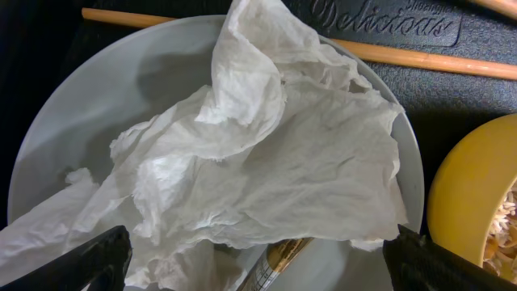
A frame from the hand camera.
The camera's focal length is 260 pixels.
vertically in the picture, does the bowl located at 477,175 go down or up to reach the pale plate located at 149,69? up
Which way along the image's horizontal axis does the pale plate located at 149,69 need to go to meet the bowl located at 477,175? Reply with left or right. right
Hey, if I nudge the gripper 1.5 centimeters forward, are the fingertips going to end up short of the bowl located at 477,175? yes
